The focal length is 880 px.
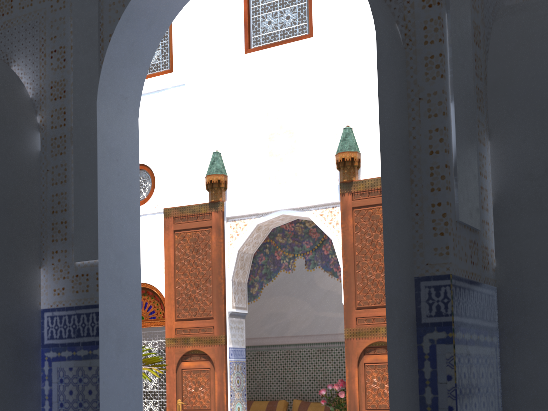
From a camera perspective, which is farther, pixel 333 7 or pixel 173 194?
pixel 173 194

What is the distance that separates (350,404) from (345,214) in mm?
1455

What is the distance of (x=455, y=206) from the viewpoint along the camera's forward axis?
1.69 meters

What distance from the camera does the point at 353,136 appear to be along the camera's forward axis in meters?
6.93

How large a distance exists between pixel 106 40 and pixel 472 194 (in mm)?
951

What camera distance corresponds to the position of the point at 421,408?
1616mm

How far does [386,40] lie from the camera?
1.67m

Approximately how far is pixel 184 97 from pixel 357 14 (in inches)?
66.7

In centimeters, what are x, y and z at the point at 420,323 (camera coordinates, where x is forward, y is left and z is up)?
(165, -27, -22)

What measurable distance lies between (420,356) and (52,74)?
1.18 metres

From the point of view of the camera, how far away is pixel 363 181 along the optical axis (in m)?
6.79

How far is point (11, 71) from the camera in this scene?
89.4 inches

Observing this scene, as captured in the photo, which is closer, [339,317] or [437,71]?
[437,71]

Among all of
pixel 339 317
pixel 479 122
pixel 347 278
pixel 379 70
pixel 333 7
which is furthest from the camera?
pixel 339 317

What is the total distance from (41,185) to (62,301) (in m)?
0.30

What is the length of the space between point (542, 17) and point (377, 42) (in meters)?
0.57

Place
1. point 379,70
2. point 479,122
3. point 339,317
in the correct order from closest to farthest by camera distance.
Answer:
point 379,70
point 479,122
point 339,317

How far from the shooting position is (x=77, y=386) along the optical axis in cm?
202

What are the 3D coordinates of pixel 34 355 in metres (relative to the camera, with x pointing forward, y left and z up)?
(2.08, 0.58, -0.36)

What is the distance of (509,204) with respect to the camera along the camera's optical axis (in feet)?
6.28

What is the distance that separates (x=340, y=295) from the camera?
9.33 m

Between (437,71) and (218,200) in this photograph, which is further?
(218,200)

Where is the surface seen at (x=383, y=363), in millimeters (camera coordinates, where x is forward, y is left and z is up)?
(6485, -816, -1177)
